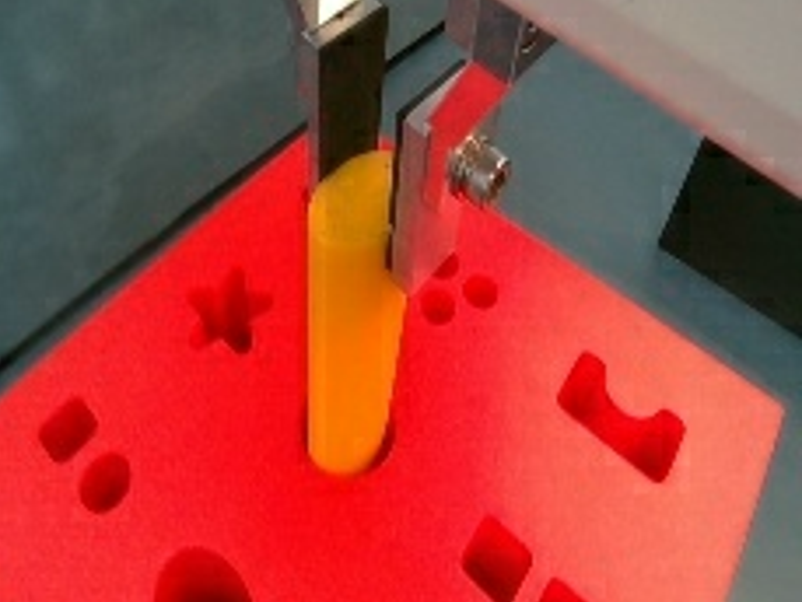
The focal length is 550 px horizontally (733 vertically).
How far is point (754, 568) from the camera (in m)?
0.23
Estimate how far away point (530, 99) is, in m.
0.40
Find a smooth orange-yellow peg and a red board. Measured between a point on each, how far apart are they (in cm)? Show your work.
Smooth orange-yellow peg: at (355, 320), depth ≈ 15.3 cm
Red board: at (537, 568), depth ≈ 17.6 cm
Offset in the image plane ≈ 8.4 cm
Depth offset = 17.6 − 15.3 = 2.3 cm
Straight-line distance = √(offset in the image plane² + depth offset²) = √(8.4² + 2.3²) = 8.7 cm
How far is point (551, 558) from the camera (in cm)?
17.7
